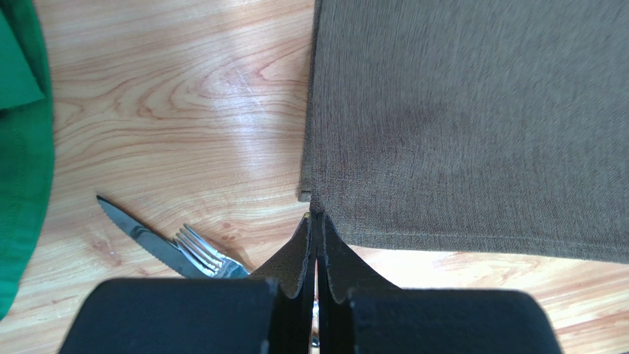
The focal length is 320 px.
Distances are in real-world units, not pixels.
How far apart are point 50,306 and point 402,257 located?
0.928 ft

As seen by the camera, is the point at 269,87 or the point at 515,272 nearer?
the point at 269,87

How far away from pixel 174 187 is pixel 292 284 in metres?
0.172

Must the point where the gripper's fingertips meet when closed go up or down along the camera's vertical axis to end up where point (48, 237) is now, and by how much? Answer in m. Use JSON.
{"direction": "down", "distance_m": 0.022}

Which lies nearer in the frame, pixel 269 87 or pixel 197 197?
pixel 269 87

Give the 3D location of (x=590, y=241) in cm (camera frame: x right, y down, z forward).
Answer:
(17.6, 4.0, 20.5)

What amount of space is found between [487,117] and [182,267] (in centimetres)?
23.7

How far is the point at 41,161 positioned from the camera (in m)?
0.196

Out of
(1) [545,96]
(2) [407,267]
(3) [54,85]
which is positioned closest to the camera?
(3) [54,85]

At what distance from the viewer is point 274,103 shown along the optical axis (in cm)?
19.6

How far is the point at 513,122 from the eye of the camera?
0.669 feet

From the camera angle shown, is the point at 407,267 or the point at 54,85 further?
the point at 407,267

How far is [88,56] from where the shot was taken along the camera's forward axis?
175 mm

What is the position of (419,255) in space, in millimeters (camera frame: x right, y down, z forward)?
(82, 61, 260)

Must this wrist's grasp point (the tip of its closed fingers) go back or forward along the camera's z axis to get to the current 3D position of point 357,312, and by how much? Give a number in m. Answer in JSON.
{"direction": "back", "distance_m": 0.118}

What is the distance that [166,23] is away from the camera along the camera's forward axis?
0.172m

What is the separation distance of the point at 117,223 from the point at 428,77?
226 millimetres

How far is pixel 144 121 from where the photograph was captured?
19.4 centimetres

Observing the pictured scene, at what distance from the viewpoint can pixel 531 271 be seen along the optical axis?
280 mm

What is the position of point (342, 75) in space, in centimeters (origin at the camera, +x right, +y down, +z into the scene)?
(1.4, -6.2, 18.9)

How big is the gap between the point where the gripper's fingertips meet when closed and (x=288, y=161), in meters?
0.074

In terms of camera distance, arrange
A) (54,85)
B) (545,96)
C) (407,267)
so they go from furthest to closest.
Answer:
(407,267) → (545,96) → (54,85)

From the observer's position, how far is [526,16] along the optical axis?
185 millimetres

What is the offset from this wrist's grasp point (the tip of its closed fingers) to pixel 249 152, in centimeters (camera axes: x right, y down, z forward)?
(-4.5, -3.7, 5.9)

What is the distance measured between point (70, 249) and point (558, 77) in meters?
0.351

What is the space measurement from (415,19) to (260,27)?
89mm

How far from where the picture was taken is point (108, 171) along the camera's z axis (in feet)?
0.674
